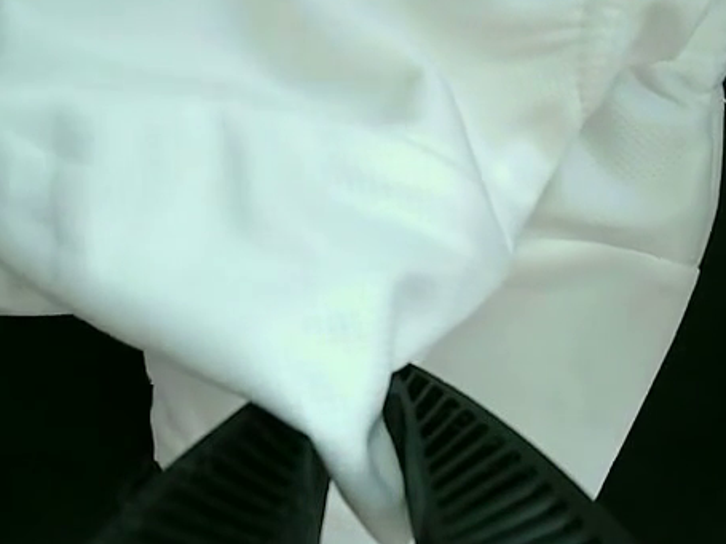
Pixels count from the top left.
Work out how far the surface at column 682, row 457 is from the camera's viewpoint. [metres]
0.196 metres, roughly.
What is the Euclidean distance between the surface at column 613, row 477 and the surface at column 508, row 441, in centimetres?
About 10.8 centimetres apart.
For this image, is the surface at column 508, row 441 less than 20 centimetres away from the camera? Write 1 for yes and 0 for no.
1
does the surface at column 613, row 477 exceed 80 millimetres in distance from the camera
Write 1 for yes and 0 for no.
1
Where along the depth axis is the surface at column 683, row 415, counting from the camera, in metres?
Approximately 0.194 metres.
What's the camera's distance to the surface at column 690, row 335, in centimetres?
19.1 centimetres.
